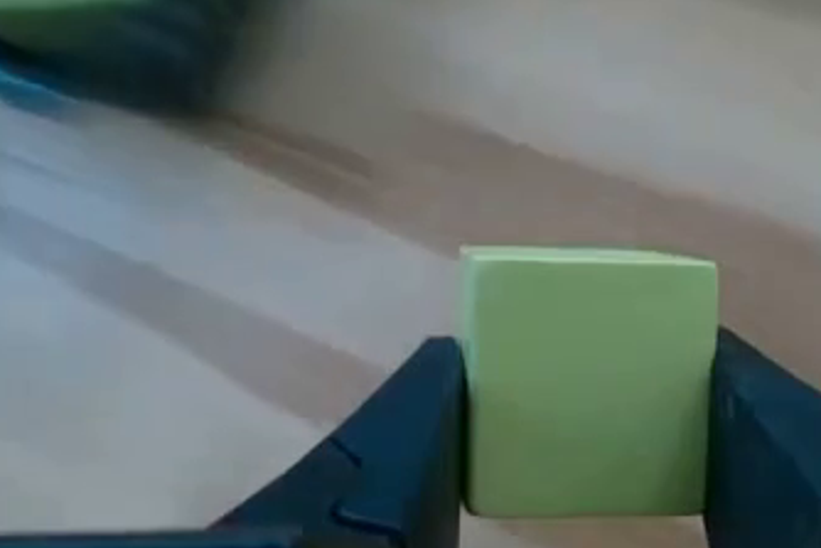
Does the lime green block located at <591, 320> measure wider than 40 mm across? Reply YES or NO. NO
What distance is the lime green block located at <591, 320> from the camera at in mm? approximately 94 mm
